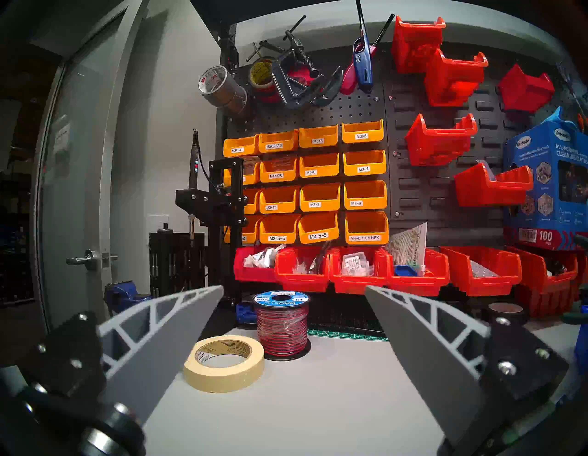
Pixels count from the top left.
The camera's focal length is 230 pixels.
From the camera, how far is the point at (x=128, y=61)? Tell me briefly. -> Somewhere near 80.8 cm.
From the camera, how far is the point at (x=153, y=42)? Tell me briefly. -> Somewhere near 91.1 cm.
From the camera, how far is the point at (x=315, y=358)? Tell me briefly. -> Somewhere near 33.2 cm.
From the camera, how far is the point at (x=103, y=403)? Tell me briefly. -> Somewhere near 4.4 cm.
